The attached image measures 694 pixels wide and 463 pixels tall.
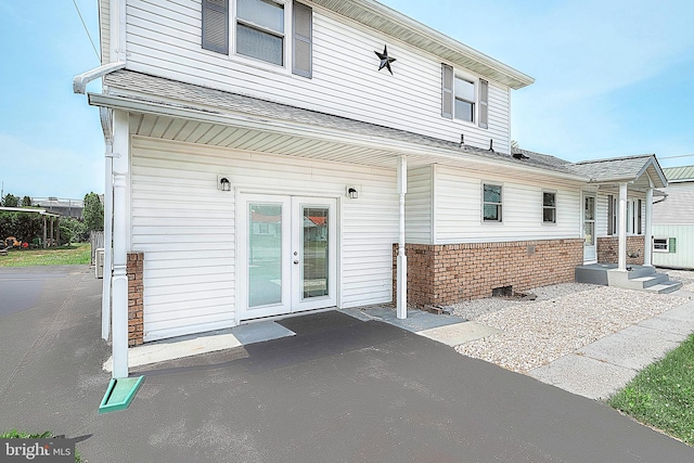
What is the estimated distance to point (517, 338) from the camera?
5254mm

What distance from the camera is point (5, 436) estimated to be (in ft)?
8.32

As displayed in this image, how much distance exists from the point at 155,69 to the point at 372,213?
4.60 m

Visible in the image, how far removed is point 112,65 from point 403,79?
19.1 feet

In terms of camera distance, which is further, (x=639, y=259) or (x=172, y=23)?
(x=639, y=259)

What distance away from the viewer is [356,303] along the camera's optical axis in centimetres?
719

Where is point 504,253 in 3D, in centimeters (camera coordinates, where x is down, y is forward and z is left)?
(55, 859, -403)

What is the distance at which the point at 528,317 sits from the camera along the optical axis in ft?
21.3

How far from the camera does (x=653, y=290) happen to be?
30.5 feet

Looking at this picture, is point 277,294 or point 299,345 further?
point 277,294

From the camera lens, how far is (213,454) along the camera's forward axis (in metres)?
2.57

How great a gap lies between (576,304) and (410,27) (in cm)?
727

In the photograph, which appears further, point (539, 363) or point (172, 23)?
point (172, 23)

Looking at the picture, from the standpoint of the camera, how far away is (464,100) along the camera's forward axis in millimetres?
9102

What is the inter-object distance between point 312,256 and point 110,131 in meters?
4.01

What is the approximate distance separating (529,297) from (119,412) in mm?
8270

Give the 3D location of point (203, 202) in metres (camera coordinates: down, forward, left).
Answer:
(-0.47, 5.38, 2.30)

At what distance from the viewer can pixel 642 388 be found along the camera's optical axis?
3570mm

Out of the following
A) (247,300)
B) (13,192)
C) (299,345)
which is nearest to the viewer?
(299,345)

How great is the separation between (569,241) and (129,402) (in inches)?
460

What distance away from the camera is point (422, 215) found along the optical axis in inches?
291

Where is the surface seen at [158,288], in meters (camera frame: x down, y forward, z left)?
(0.86, 5.00, 2.80)

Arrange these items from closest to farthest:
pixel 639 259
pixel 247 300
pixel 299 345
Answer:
pixel 299 345, pixel 247 300, pixel 639 259
